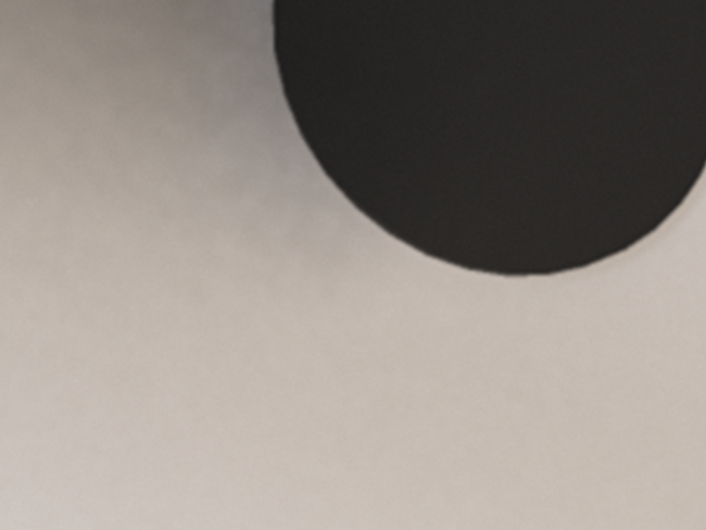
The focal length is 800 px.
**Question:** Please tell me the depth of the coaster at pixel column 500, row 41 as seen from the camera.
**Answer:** 172 millimetres.

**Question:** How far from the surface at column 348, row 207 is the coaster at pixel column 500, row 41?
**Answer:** 48 millimetres.

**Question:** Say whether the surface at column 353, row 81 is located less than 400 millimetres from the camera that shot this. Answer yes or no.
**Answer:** Yes.

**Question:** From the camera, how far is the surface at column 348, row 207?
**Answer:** 165 millimetres.

